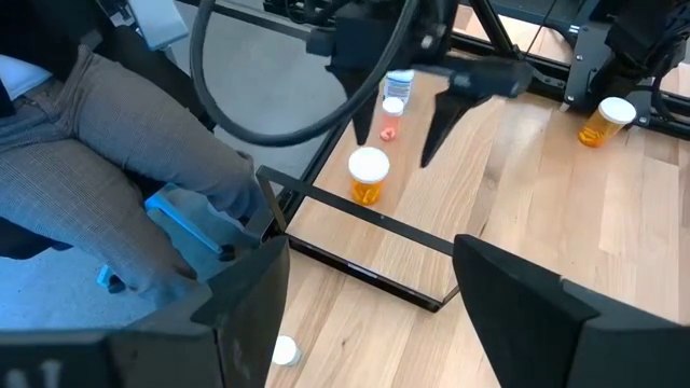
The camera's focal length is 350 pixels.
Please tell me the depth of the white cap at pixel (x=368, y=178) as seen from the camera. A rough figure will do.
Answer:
38 centimetres
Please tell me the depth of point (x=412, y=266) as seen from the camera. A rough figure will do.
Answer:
40 centimetres
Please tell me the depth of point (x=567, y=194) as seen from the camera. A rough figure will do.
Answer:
50 centimetres
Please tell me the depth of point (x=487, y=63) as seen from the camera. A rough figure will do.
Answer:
24 centimetres
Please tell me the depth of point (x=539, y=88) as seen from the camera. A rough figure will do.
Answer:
58 centimetres
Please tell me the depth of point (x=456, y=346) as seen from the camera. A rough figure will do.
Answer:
40 centimetres
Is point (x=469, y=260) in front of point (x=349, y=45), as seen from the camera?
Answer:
yes
